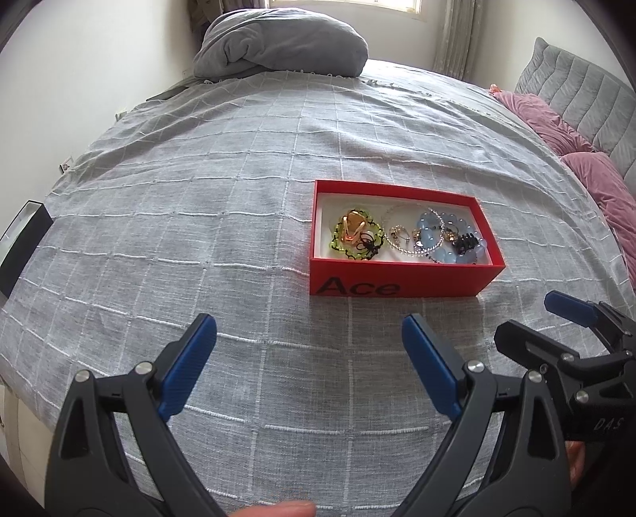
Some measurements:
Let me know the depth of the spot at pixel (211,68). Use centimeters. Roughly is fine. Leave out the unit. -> 60
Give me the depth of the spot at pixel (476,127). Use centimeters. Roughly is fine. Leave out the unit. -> 52
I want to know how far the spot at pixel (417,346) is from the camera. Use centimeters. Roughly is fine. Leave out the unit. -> 9
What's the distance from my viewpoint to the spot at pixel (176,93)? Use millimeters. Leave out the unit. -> 633
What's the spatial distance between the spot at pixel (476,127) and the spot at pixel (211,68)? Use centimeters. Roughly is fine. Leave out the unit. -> 85
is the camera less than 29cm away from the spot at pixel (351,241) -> yep
